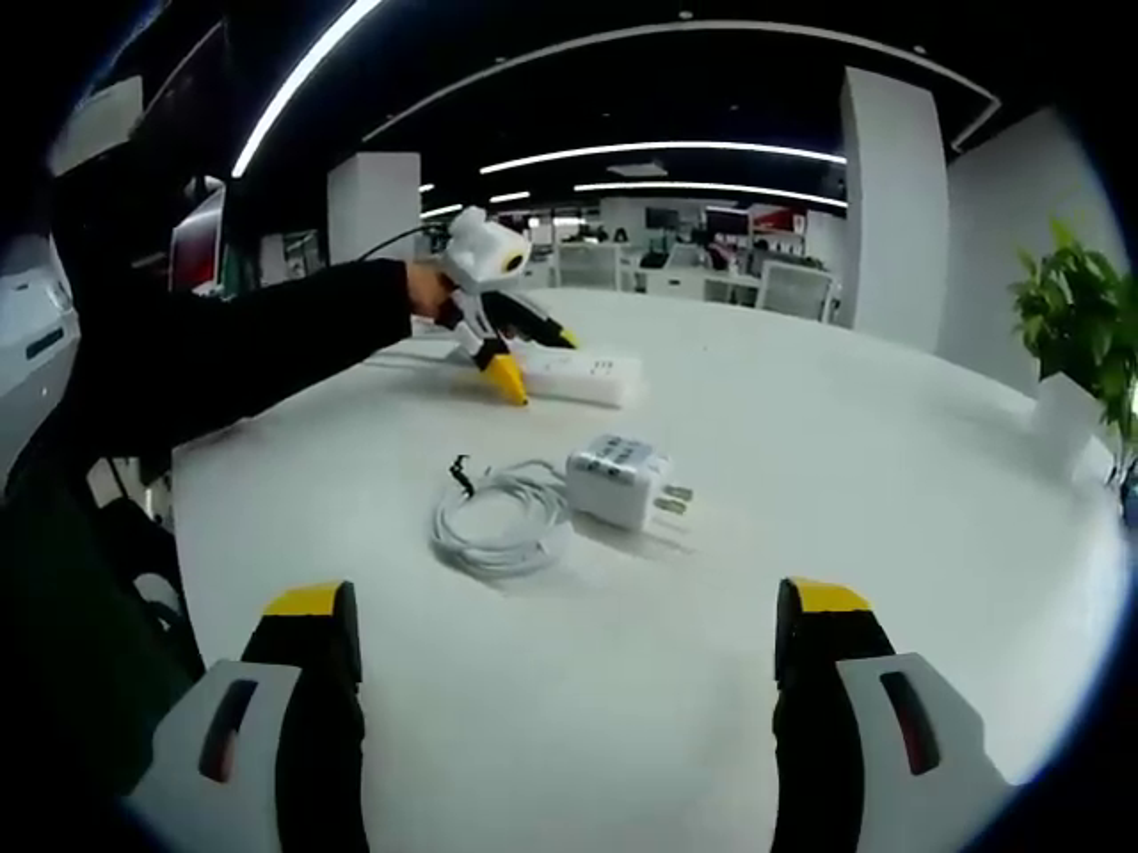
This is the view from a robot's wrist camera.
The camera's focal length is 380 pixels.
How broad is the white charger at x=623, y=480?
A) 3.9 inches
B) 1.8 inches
B

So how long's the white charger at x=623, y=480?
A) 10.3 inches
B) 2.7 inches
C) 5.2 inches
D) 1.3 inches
B

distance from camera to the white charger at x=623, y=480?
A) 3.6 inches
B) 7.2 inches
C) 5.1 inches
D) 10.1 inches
B

